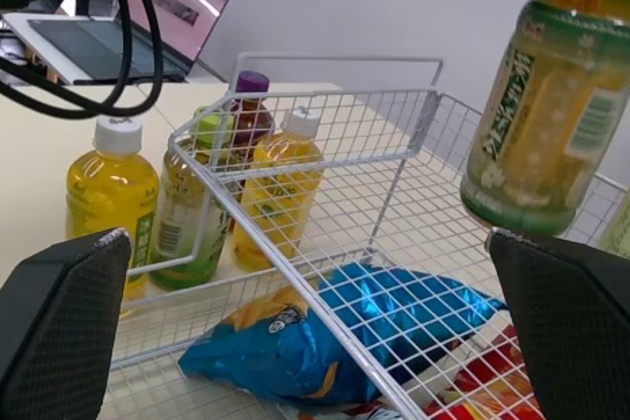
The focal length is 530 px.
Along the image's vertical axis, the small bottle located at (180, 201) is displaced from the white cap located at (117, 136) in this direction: down.
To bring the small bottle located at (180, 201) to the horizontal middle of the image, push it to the right.
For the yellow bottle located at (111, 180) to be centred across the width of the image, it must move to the right.
